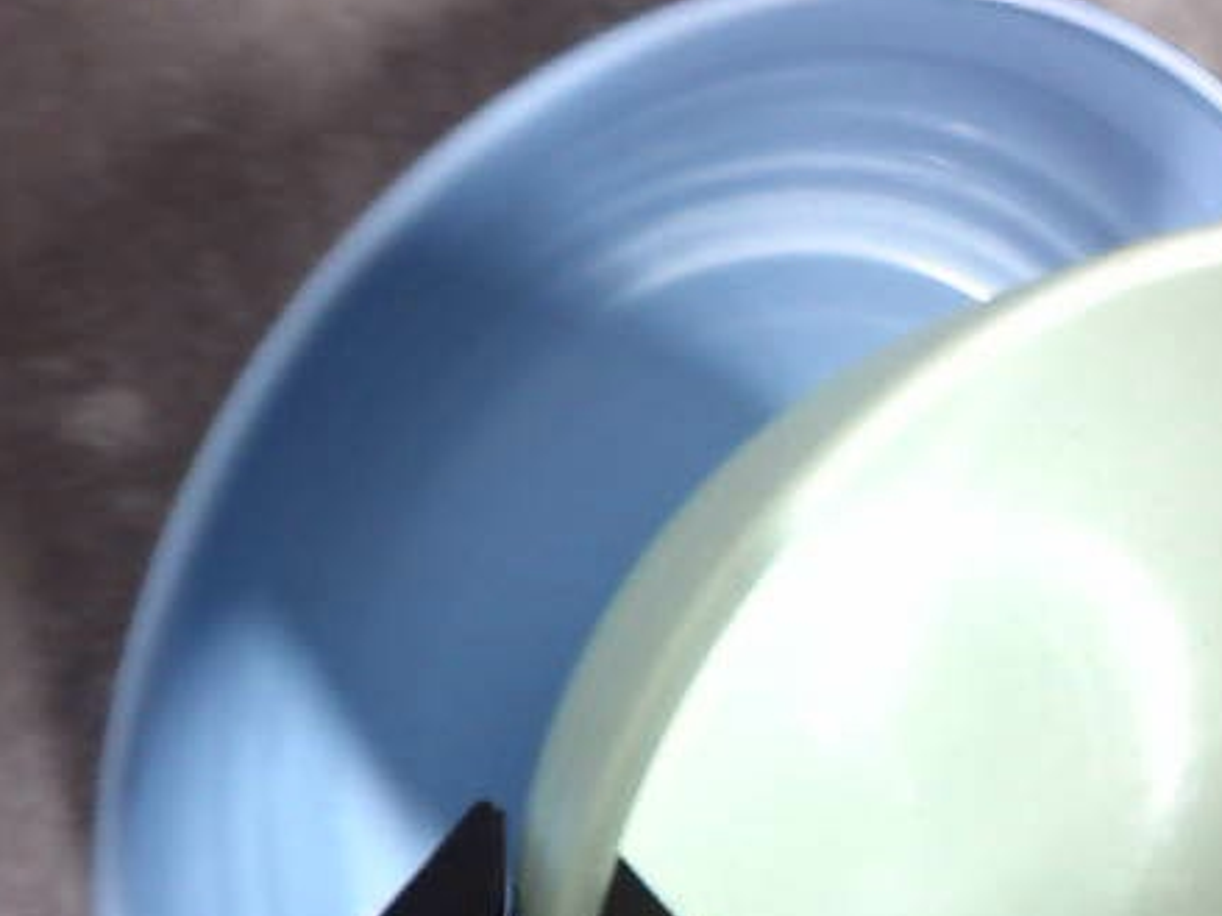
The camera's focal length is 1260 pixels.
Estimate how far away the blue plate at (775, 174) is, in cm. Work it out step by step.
Physical size ≈ 15.4 cm
Edges: (100, 788), (1092, 9)
Size in pixels = √((1092 - 100)² + (788 - 9)²) = 1261 px
Distance = focal length · physical size / size in pixels = 1260 · 15.4 / 1261 = 15.4 cm
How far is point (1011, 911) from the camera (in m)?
0.165
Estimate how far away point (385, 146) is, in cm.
15.8
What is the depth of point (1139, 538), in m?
0.152
